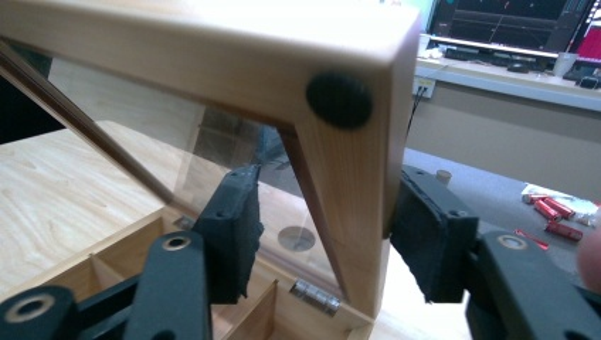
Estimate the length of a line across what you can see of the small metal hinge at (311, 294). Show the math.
Actual size ≈ 3.7 cm
Edges: (294, 285), (337, 309)
Apparent size = √((337 − 294)² + (309 − 285)²) = 49 px
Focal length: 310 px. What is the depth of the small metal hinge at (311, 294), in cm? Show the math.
Depth = focal length × actual size / apparent size = 310 × 3.7 / 49 = 23.4 cm
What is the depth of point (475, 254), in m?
0.07
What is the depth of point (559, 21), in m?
1.36
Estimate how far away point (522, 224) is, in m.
1.60
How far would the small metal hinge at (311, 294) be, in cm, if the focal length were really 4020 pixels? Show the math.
Depth = focal length × actual size / apparent size = 4020 × 3.7 / 49 = 303.6 cm
